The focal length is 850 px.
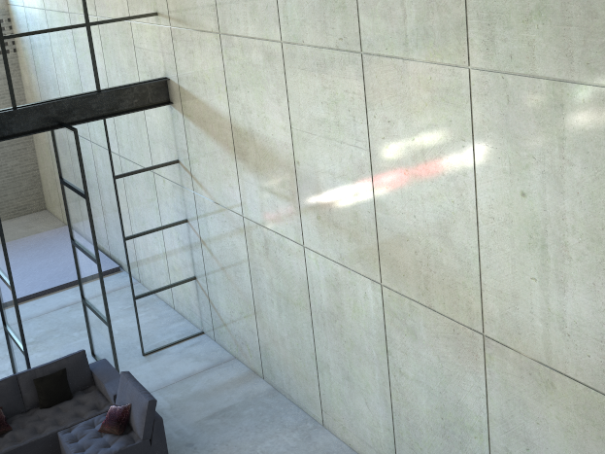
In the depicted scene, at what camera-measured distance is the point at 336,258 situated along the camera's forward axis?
8979 millimetres

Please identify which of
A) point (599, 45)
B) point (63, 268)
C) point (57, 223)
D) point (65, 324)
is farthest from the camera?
point (57, 223)

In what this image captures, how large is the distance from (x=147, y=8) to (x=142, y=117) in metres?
1.46

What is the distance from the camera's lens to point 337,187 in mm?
8569

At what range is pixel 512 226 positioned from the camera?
6.57 meters

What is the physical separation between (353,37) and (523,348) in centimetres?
307

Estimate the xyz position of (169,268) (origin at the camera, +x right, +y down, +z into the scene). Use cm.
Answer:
(-188, 58, 1231)

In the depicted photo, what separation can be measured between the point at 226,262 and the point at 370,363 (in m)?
3.15

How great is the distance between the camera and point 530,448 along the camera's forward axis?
716 centimetres

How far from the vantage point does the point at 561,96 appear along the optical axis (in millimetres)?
5757

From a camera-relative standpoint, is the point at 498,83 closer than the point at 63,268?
Yes

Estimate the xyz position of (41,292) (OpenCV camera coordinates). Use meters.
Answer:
(-4.41, 1.08, 14.77)

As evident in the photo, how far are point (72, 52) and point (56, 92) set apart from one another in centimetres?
54

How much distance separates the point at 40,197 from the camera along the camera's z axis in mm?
19113

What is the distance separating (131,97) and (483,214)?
6080mm

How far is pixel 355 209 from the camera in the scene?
331 inches

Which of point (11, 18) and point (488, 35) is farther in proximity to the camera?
point (11, 18)

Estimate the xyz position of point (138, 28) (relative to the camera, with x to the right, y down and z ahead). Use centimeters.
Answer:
(-217, -262, 1114)

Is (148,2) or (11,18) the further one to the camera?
(148,2)

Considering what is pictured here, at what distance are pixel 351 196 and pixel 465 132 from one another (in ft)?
6.38

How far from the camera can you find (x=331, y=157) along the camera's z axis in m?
8.51

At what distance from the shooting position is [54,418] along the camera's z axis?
407 inches

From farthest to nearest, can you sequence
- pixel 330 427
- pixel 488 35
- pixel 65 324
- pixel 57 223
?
pixel 57 223 > pixel 65 324 > pixel 330 427 > pixel 488 35
